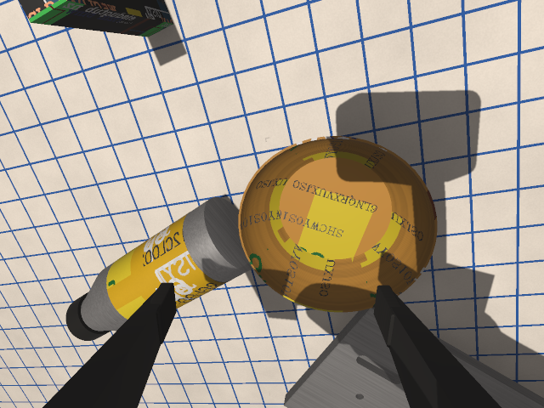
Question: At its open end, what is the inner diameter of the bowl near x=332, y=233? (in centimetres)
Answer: 9.0

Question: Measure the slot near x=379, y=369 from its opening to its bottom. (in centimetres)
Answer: 0.6

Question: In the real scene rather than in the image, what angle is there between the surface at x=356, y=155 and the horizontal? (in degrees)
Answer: 53

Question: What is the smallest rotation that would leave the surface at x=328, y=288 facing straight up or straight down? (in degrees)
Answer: 60

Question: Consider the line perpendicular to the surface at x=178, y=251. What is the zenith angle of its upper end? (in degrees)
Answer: 29

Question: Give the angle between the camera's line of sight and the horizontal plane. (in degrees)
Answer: 65

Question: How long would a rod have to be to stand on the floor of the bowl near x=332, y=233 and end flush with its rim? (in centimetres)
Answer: 2.6

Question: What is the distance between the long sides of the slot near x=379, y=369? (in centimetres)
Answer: 0.8

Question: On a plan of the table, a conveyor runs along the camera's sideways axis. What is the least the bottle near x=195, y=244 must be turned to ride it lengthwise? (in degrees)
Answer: 36

